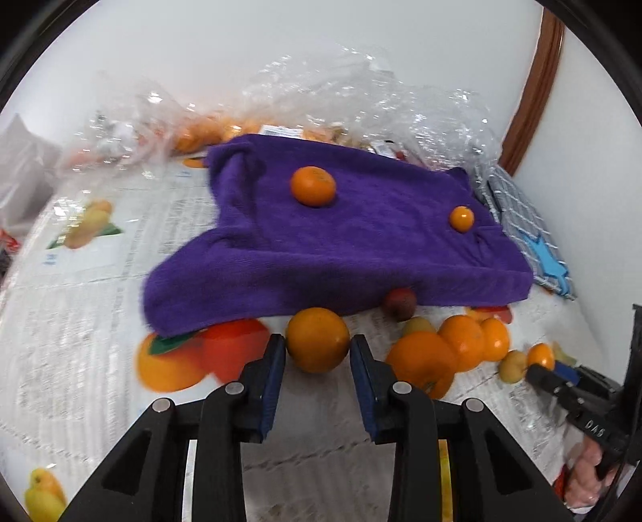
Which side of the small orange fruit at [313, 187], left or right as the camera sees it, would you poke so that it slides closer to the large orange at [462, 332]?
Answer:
Left.
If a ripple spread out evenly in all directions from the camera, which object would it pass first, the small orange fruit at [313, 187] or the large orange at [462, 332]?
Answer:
The large orange.
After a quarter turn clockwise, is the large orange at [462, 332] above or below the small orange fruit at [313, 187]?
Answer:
Below.
